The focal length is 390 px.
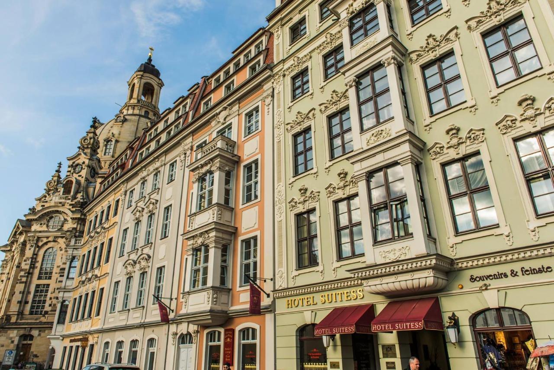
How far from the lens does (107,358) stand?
2731cm

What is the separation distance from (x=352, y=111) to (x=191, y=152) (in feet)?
48.6

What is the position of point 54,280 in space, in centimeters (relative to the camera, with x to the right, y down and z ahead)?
(-3020, 1300, 5262)

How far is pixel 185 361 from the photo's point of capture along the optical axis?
65.5ft

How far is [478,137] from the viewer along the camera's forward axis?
11852 millimetres

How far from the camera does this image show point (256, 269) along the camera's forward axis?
1803 cm

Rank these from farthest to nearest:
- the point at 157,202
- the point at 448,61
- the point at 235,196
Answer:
the point at 157,202
the point at 235,196
the point at 448,61

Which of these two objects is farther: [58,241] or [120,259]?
[58,241]

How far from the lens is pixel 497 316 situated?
10.2 metres

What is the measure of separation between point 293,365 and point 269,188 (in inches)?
312

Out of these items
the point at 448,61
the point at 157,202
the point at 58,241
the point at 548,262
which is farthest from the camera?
the point at 58,241

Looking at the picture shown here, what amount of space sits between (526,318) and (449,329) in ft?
6.16

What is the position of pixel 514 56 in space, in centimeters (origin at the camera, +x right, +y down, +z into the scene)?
(734, -397, 1197)

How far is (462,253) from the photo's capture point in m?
11.3

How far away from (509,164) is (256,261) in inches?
441

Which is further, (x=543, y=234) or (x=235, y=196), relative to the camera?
(x=235, y=196)

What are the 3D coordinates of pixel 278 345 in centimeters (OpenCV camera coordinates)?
(4, 641, 1541)

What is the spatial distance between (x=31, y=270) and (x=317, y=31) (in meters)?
52.2

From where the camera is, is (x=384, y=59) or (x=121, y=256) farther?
(x=121, y=256)

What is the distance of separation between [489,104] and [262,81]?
13.0 metres

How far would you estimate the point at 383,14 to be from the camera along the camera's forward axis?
1538 cm

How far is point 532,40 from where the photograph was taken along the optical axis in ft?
38.0

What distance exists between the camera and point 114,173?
131ft
